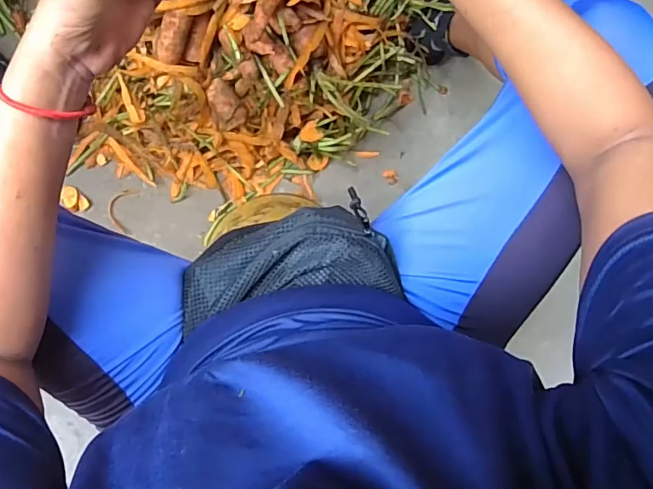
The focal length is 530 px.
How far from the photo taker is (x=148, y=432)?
0.243 m

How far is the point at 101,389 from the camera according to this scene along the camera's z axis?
400 millimetres

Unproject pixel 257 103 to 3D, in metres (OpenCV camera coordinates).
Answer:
(-0.094, -0.200, 0.719)

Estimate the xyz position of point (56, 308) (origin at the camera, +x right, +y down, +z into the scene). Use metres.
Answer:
(-0.207, 0.055, 0.368)

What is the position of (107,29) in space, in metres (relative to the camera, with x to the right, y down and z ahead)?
(-0.120, -0.123, 0.261)

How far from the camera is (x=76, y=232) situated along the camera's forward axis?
0.400 metres

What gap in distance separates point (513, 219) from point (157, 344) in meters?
0.315

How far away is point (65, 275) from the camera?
0.383 m

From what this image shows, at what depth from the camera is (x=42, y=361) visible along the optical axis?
39.0 cm

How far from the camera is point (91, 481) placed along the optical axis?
0.208m

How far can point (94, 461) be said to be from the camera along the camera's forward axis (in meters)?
0.225

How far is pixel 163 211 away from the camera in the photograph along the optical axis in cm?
83.4

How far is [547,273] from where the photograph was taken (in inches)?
17.42
